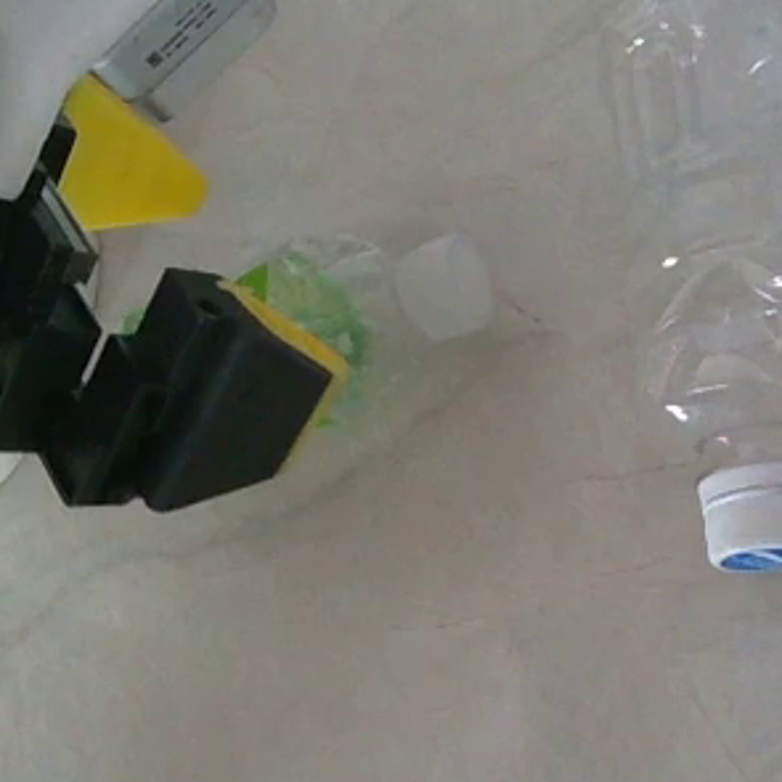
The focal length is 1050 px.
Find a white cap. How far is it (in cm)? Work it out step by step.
Pixel: (764, 507)
Endpoints: (761, 466), (769, 569)
Size in pixels = √((769 - 761)² + (569 - 466)²) = 103 px
Actual size ≈ 2.7 cm
Depth = focal length × actual size / size in pixels = 1050 × 2.7 / 103 = 27.5 cm
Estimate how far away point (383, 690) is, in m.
0.346
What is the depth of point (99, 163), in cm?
32.5
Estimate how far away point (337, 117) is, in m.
0.457
